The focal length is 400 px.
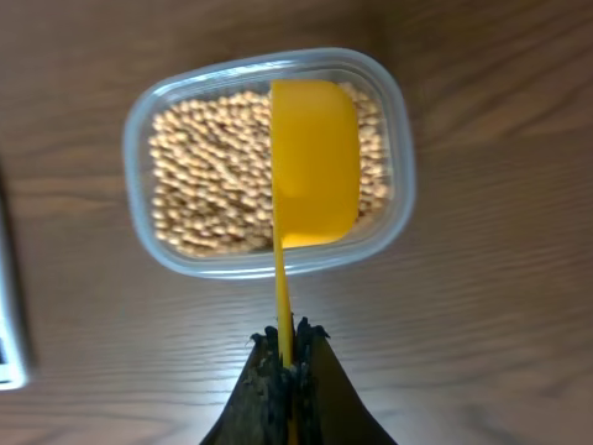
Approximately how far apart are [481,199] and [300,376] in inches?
9.60

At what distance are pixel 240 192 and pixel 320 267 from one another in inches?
2.74

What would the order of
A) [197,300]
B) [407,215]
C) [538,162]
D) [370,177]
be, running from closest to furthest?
1. [407,215]
2. [370,177]
3. [538,162]
4. [197,300]

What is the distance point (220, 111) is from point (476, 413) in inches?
10.71

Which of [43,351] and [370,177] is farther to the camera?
[43,351]

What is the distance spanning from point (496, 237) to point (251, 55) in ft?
0.708

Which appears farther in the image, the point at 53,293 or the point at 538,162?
the point at 53,293

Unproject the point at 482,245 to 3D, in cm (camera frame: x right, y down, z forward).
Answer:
(12.8, 1.6, 28.2)

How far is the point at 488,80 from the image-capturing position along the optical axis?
275 mm

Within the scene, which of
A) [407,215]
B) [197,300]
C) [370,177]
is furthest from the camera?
[197,300]

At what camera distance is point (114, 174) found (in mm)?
308

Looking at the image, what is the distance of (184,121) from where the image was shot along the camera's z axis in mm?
239

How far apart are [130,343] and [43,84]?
0.218 meters

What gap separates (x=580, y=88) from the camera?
0.270 m

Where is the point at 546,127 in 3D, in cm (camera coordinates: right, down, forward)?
(16.7, -6.3, 27.3)

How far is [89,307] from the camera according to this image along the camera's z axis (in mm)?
318

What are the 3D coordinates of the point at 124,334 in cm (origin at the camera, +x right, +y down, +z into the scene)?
(-13.9, 9.0, 31.7)

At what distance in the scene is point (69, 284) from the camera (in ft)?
1.046

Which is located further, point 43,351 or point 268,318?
point 43,351

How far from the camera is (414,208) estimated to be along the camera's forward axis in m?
0.286

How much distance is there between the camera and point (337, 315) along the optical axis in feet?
0.973

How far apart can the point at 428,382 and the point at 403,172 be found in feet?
0.545

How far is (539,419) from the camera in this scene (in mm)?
285
